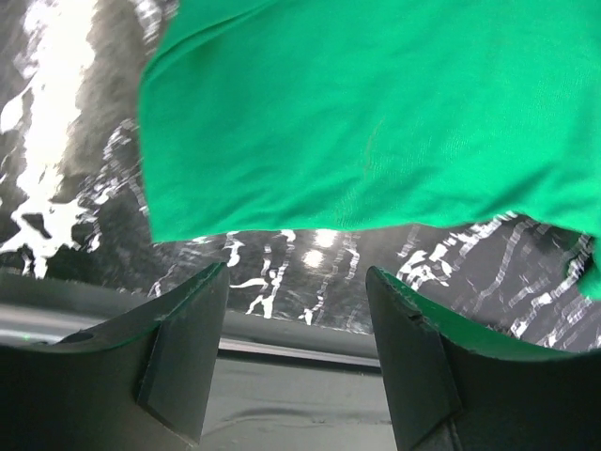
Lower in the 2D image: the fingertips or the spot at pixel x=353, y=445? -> The spot at pixel x=353, y=445.
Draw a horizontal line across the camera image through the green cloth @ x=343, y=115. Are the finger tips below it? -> Yes.
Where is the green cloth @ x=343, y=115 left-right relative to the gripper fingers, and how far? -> 2.4cm right.
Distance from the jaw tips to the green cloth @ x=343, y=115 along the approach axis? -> Roughly 9.7cm.
